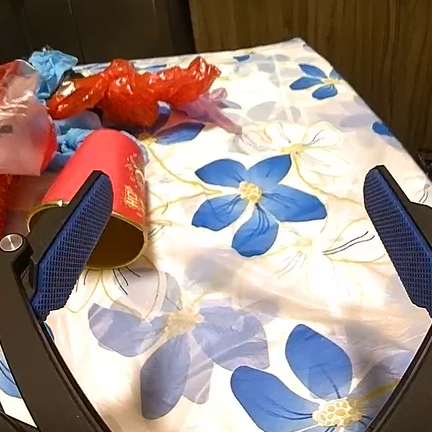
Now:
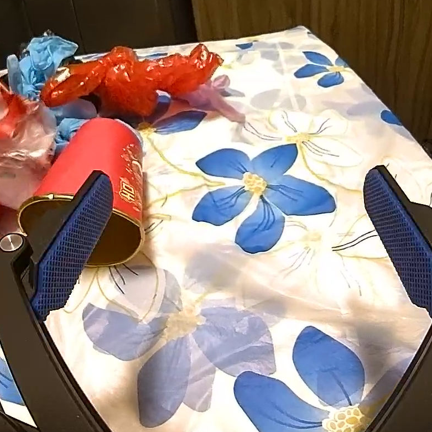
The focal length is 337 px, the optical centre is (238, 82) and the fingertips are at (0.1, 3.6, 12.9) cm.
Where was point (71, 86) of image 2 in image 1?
[75, 99]
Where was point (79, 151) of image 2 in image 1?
[85, 160]
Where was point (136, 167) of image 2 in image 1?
[138, 176]
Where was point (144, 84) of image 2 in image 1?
[146, 97]
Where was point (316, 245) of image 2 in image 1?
[308, 250]
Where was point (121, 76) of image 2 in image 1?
[124, 88]
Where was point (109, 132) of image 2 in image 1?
[113, 142]
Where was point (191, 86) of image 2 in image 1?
[190, 97]
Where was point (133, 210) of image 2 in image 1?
[136, 215]
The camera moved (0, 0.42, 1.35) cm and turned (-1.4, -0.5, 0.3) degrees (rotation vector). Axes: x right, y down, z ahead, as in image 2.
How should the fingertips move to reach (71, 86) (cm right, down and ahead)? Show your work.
Same point in image 1: (75, 99)
Lens distortion: too large to triangulate
Depth by eye ≈ 25.5 cm
Right of the camera ≈ -13.9 cm
Down from the camera ≈ 0.3 cm
Offset = (right, down, depth) − fingertips = (-13.9, 0.3, 25.5) − (0.1, 3.6, 12.9) = (-14.0, -3.3, 12.6) cm
Between the fingers? no
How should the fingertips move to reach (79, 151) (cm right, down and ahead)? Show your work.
Same point in image 1: (85, 160)
Lens distortion: too large to triangulate
Depth by eye ≈ 18.4 cm
Right of the camera ≈ -9.5 cm
Down from the camera ≈ 4.1 cm
Offset = (right, down, depth) − fingertips = (-9.5, 4.1, 18.4) − (0.1, 3.6, 12.9) = (-9.6, 0.5, 5.5) cm
Between the fingers? no
